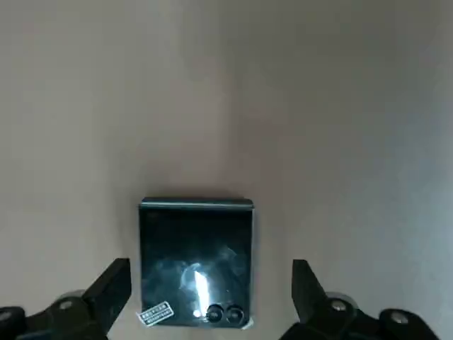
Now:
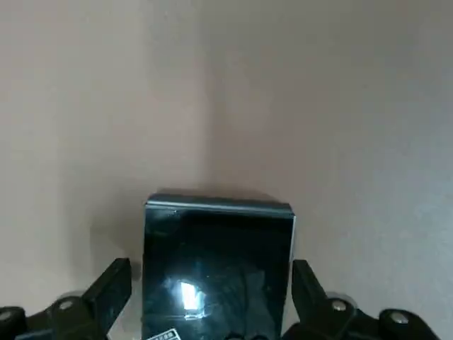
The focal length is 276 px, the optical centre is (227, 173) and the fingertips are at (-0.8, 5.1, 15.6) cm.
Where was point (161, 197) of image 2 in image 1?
[150, 199]
